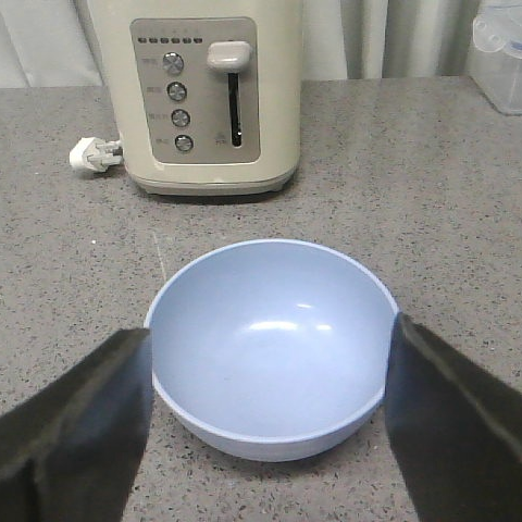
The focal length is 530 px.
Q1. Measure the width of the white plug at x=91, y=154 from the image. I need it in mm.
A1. About 37 millimeters across.

